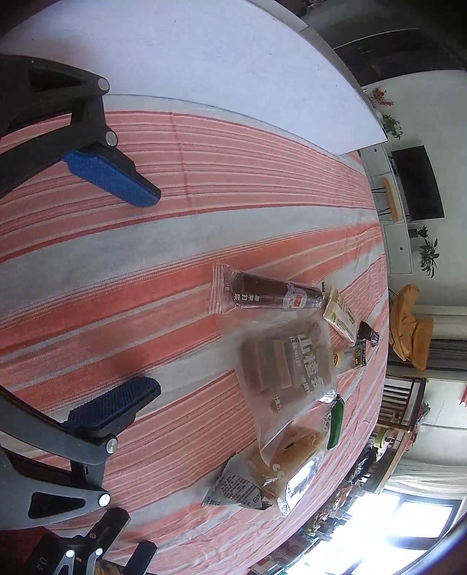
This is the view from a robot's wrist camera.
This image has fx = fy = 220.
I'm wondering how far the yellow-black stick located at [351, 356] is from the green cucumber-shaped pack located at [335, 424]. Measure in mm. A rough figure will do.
99 mm
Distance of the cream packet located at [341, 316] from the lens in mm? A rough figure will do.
221 mm
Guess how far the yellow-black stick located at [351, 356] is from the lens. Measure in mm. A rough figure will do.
252 mm
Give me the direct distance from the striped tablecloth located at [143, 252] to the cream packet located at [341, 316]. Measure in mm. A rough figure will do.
214 mm
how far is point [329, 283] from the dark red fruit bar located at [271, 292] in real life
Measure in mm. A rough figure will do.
125 mm
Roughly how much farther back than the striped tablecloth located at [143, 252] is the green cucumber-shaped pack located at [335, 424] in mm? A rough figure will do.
119 mm
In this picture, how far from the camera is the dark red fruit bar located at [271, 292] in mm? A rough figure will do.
149 mm
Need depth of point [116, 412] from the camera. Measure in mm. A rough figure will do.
71 mm
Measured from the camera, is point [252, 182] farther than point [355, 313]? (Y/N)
N
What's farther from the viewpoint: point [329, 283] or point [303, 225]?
point [329, 283]
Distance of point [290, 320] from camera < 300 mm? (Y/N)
Y
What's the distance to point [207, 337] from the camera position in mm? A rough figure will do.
138 mm
